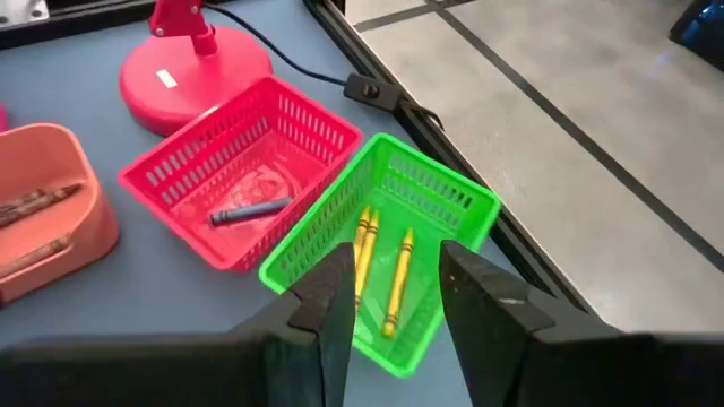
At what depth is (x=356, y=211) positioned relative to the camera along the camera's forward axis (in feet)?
1.051

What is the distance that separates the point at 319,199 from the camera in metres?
0.262

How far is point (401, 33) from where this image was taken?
1.794m

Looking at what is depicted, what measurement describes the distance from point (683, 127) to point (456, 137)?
109.0 centimetres

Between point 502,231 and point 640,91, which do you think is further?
point 640,91

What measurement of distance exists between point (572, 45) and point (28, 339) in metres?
2.288

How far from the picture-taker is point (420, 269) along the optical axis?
0.983 feet

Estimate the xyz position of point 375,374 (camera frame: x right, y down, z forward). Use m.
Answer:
(0.010, 0.121, 0.259)

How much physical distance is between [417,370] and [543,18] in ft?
7.428

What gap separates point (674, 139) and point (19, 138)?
2.113 metres

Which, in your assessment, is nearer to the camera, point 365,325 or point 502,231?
point 365,325

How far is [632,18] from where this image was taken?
2.066m

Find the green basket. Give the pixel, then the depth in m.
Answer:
(390, 243), 0.309 m

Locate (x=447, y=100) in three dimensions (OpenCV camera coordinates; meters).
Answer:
(0.372, -0.449, 1.576)

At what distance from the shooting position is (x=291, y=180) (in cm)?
33.3

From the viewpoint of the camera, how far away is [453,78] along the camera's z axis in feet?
5.410

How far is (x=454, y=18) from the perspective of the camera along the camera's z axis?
1.899 metres

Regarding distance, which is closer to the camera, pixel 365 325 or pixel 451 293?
pixel 451 293

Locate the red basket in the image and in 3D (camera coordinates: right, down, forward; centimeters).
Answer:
(243, 170), at (-10.6, -3.1, 33.4)
